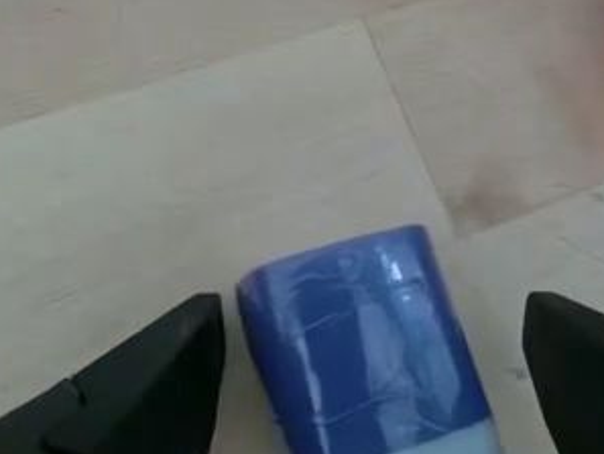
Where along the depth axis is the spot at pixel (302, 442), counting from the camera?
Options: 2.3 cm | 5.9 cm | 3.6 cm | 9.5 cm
9.5 cm
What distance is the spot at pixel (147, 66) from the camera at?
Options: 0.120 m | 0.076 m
0.120 m
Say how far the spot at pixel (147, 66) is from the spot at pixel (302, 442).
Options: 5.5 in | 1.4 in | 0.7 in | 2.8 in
2.8 in
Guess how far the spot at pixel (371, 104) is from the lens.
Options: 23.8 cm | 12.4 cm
12.4 cm
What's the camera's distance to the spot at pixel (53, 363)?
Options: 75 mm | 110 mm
110 mm
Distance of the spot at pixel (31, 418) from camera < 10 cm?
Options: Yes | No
Yes
